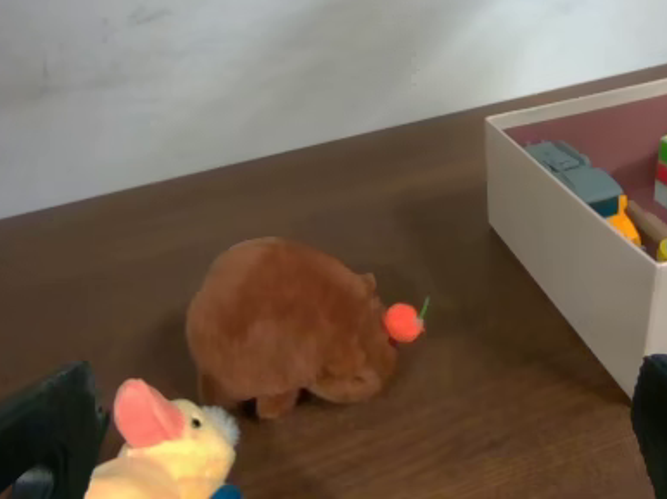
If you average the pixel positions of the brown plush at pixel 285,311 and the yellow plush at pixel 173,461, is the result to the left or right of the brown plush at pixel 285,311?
left
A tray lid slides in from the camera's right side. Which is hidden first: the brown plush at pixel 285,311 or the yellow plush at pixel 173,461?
the brown plush
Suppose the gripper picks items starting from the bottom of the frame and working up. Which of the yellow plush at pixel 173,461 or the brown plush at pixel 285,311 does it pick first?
the yellow plush
